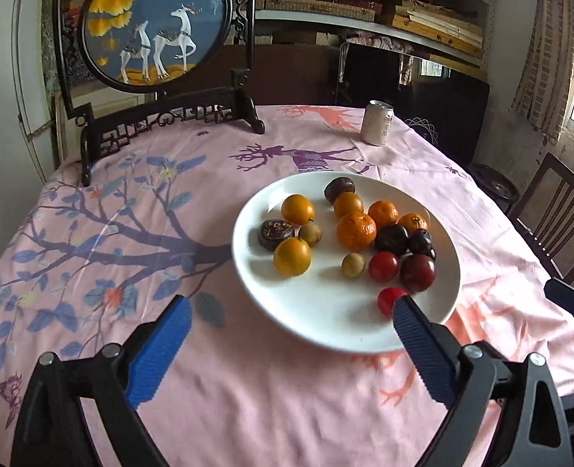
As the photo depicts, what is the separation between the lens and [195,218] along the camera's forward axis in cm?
31.9

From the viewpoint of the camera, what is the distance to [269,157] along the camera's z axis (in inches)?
17.13

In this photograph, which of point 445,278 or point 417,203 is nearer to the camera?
point 445,278

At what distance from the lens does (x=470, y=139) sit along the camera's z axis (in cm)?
121.4

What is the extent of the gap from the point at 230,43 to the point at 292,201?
112.4 cm

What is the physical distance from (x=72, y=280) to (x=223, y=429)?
0.793 feet

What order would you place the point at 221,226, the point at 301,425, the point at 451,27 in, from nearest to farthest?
the point at 301,425
the point at 221,226
the point at 451,27

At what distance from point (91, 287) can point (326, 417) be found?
0.898ft

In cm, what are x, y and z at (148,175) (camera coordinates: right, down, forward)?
(-23.4, -9.6, 38.8)

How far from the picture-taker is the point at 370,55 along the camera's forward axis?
948mm

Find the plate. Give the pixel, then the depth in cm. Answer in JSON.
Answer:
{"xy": [249, 277], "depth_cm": 23.0}

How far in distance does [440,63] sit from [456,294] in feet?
4.546

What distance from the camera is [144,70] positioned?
0.366 meters

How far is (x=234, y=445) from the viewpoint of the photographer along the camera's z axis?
148 mm

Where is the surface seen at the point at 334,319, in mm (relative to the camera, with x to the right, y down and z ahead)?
(44, 80, 230)

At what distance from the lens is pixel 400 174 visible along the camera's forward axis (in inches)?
16.86

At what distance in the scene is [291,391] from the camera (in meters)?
0.186

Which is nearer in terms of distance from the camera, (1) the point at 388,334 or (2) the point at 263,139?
(1) the point at 388,334
